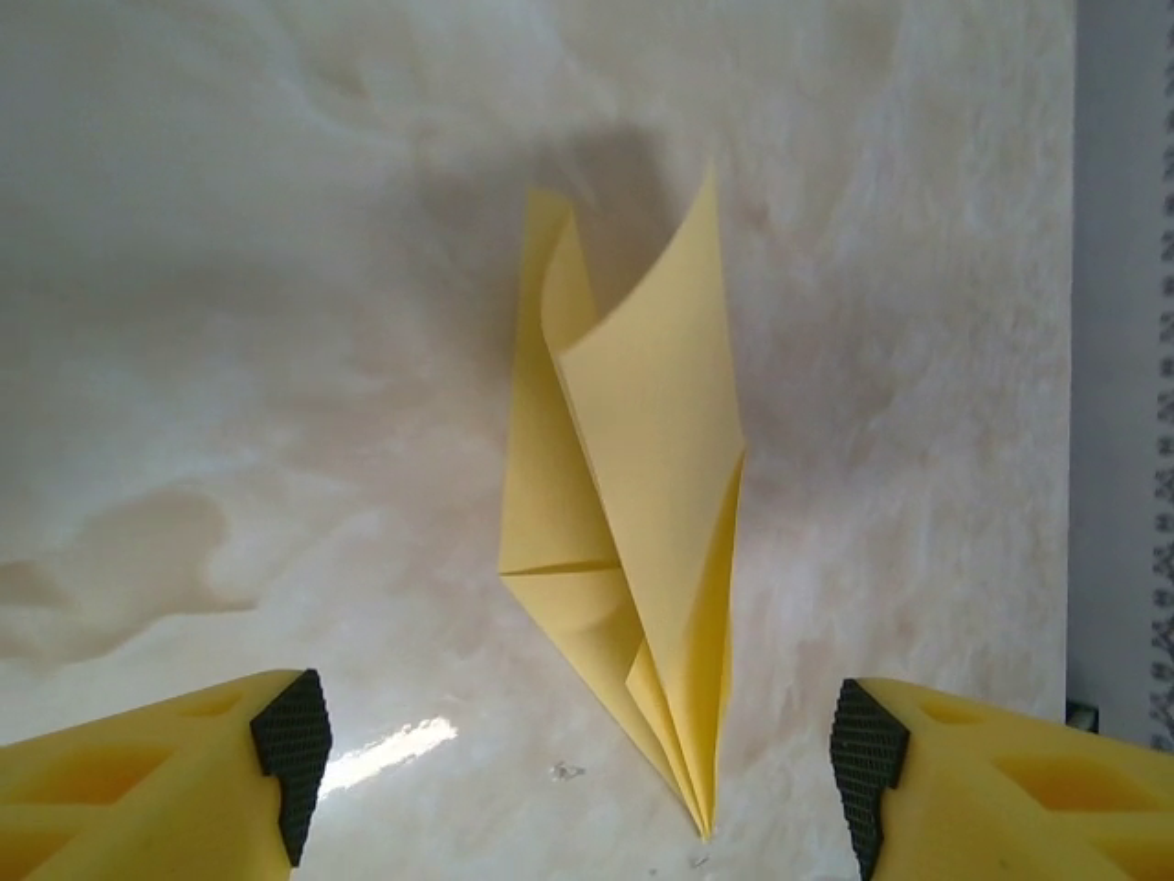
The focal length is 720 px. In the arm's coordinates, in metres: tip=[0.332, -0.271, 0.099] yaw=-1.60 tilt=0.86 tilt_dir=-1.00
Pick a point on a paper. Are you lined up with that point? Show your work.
Paper: at (633, 533)
Spot straight below the gripper: (311, 601)
Gap right in the picture ≈ 0.061 m
Gap up in the picture ≈ 0.014 m
Picture right, in the arm's axes = (cos(yaw), sin(yaw)) = (cos(-1.60), sin(-1.60)) = (-0.029, -1.000)
Picture up, in the arm's axes = (-sin(yaw), cos(yaw)) = (1.000, -0.029)
Move = gap right × picture right + gap up × picture up = 0.061 × (-0.029, -1.000) + 0.014 × (1.000, -0.029) = (0.012, -0.061) m
Target = tip + move = (0.332, -0.271) + (0.012, -0.061) = (0.344, -0.332) m
Distance to move = √(0.012² + (-0.061)²) = 0.062 m
Lined up (within 0.02 m)? 0.062 ≥ 0.02, so no
